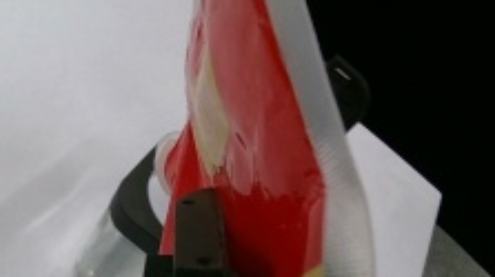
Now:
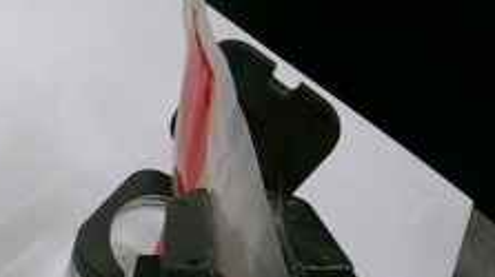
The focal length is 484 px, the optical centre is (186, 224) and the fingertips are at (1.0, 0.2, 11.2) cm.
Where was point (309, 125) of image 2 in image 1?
[340, 96]
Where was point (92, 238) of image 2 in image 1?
[130, 192]
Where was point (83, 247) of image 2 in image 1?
[122, 197]
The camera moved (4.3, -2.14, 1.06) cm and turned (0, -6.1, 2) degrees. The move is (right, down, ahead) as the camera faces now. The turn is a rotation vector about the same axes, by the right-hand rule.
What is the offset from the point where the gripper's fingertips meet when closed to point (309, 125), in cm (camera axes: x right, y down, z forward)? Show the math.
Same point in image 1: (340, 96)
Lens distortion: small
Corrected for the turn = (340, 96) rotated by (0, 6.1, -2) degrees = (394, 84)
Disparity in x = 394 − 309 = 85 px
Pixels from centre = 394 − 186 = 208 px
Depth = (focal length × move right − pixels from centre × move ahead) ÷ disparity = (484 × 4.3 − 208 × 1.06) ÷ 85 = (2081.2 − 220.48) ÷ 85 = 1860.72 ÷ 85 = 21.9 cm
Right of the camera = (x − centre x) × depth ÷ focal length = (309 − 186) × 21.9 ÷ 484 = 5.6 cm
Down from the camera = (y − centre y) × depth ÷ focal length = (125 − 224) × 21.9 ÷ 484 = -4.5 cm
Offset = (right, down, depth) − fingertips = (5.6, -4.5, 21.9) − (1.0, 0.2, 11.2) = (4.6, -4.7, 10.7) cm
Would closing now pinch that exact spot? no
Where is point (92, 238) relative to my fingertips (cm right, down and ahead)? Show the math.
Same point in image 1: (130, 192)
Lens distortion: small
Corrected for the turn = (130, 192) rotated by (0, 6.1, -2) degrees = (181, 193)
Disparity in x = 181 − 92 = 89 px
Pixels from centre = 181 − 186 = -5 px
Depth = (focal length × move right − pixels from centre × move ahead) ÷ disparity = (484 × 4.3 − (-5) × 1.06) ÷ 89 = (2081.2 − (-5.3)) ÷ 89 = 2086.5 ÷ 89 = 23.4 cm
Right of the camera = (x − centre x) × depth ÷ focal length = (92 − 186) × 23.4 ÷ 484 = -4.5 cm
Down from the camera = (y − centre y) × depth ÷ focal length = (238 − 224) × 23.4 ÷ 484 = 0.7 cm
Offset = (right, down, depth) − fingertips = (-4.5, 0.7, 23.4) − (1.0, 0.2, 11.2) = (-5.5, 0.5, 12.2) cm
Would closing now pinch that exact spot? no
